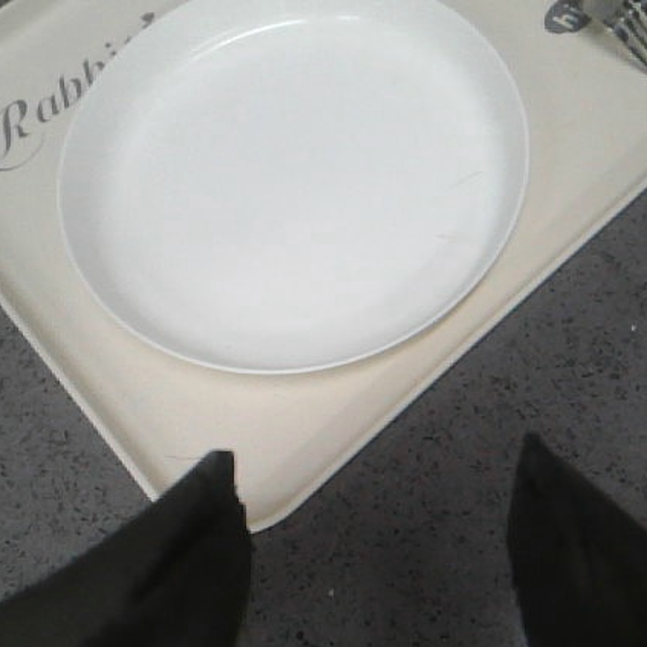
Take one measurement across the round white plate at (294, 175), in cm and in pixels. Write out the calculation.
Real size: about 18.3 cm
Opposite edges: (58, 186), (523, 186)
Size in the image = 523 - 58 = 465 px
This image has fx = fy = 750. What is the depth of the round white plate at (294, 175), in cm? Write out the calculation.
Distance = focal length * real size / size in the image = 750 * 18.3 / 465 = 29.5 cm
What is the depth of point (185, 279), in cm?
29.9
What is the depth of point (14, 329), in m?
0.301
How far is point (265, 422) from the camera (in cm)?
27.5
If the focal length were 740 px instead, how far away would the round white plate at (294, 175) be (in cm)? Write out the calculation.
Distance = focal length * real size / size in the image = 740 * 18.3 / 465 = 29.1 cm
